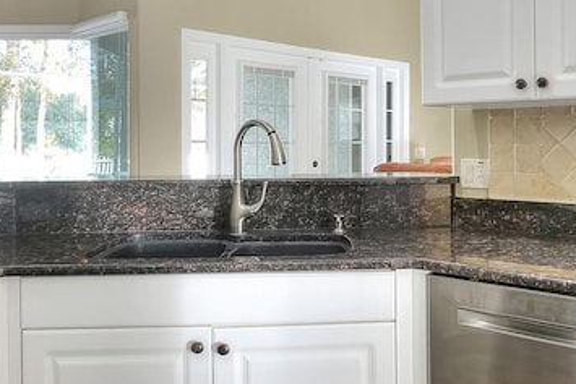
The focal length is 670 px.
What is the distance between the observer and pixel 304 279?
1.70 metres

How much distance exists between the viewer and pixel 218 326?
168cm

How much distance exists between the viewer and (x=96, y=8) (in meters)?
4.72

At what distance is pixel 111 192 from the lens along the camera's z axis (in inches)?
87.2

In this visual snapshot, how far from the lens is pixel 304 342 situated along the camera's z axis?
1704 mm

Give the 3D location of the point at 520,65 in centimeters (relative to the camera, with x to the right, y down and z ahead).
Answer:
(64, -35, 187)

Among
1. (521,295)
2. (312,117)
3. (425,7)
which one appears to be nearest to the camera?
(521,295)

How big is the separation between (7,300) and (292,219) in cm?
100

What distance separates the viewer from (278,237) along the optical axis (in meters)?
2.21

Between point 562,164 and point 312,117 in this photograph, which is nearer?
point 562,164

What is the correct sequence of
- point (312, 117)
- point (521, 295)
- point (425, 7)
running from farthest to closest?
1. point (312, 117)
2. point (425, 7)
3. point (521, 295)

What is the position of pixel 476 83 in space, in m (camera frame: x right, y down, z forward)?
(0.55, -0.32, 1.96)

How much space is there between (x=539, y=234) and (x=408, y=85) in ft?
14.9

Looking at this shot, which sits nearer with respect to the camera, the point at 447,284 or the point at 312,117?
the point at 447,284

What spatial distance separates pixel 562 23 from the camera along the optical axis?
179 centimetres

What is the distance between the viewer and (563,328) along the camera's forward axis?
148cm

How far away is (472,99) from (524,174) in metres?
0.39

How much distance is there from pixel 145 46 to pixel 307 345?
10.5ft

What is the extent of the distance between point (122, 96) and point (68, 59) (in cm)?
69

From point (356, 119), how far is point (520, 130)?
12.8ft

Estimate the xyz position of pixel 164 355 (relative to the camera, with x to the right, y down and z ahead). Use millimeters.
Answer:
(-309, 411, 1664)

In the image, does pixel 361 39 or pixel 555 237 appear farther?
pixel 361 39

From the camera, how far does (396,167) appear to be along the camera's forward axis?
357 centimetres
